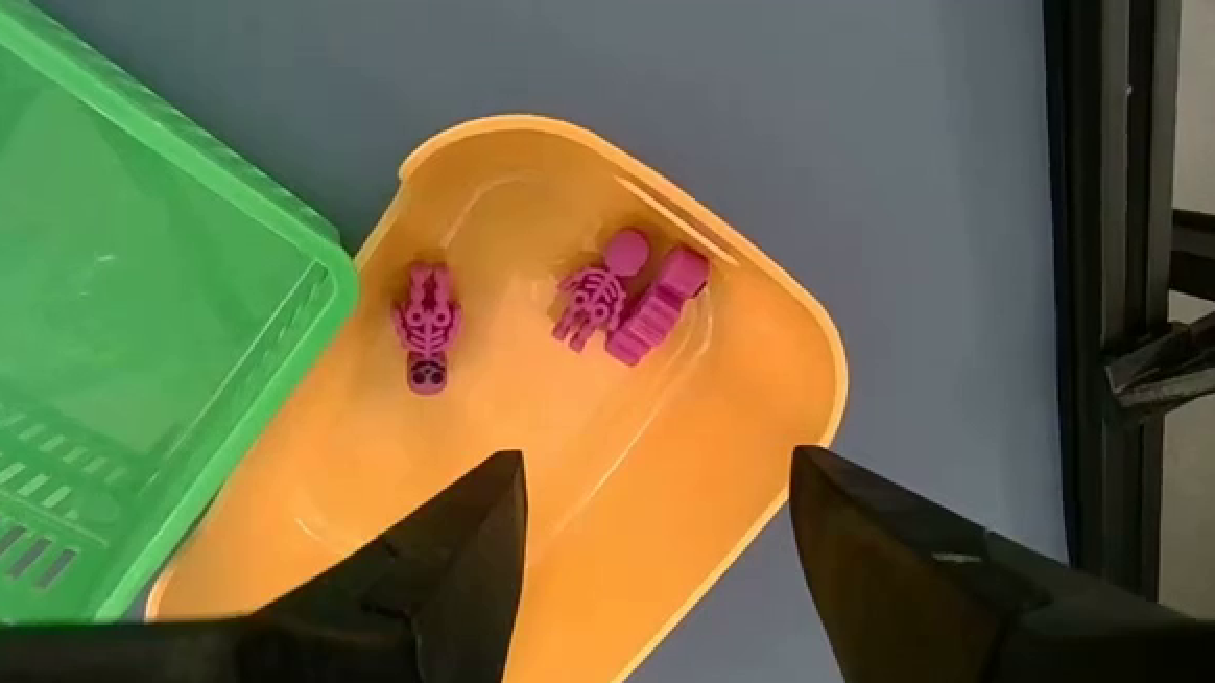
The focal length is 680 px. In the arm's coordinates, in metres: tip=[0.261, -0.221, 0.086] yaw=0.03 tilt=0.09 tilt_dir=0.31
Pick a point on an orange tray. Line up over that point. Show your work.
Orange tray: at (658, 441)
Where the gripper would land: (604, 347)
Gap right in the image ≈ 0.017 m
Gap up in the image ≈ -0.030 m
Image right, in the arm's axes = (cos(yaw), sin(yaw)) = (cos(0.03), sin(0.03)) = (1.000, 0.030)
Image up, in the arm's axes = (-sin(yaw), cos(yaw)) = (-0.030, 1.000)
Move = gap right × image right + gap up × image up = 0.017 × (1.000, 0.030) + (-0.030) × (-0.030, 1.000) = (0.018, -0.029) m
Goal = tip + move = (0.261, -0.221) + (0.018, -0.029) = (0.279, -0.250) m
Distance to move = √(0.018² + (-0.029)²) = 0.034 m
Lined up to begin with (within 0.02 m)? 0.034 ≥ 0.02, so no
